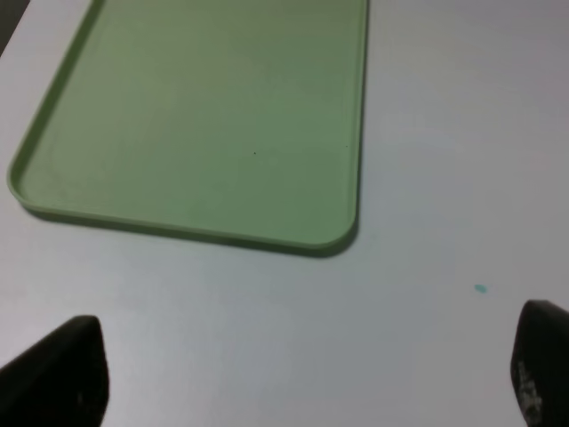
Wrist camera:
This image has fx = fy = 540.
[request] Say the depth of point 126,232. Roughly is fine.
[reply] Maybe 39 centimetres.
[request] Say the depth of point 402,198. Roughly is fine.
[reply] Maybe 43 centimetres.
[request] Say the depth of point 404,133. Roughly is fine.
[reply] Maybe 46 centimetres.
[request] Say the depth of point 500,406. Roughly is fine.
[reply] Maybe 34 centimetres.
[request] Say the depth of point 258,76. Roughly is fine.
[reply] Maybe 48 centimetres.
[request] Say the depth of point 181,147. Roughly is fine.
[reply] Maybe 44 centimetres.
